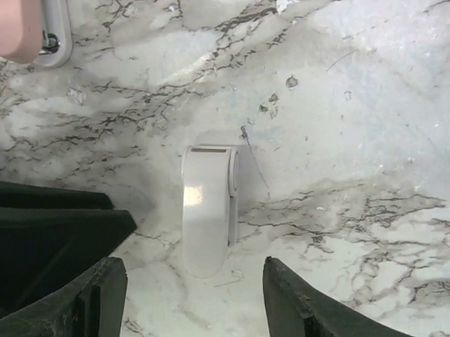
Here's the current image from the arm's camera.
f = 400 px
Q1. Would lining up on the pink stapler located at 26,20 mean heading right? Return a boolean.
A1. false

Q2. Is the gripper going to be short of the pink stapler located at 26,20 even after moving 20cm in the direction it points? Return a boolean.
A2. false

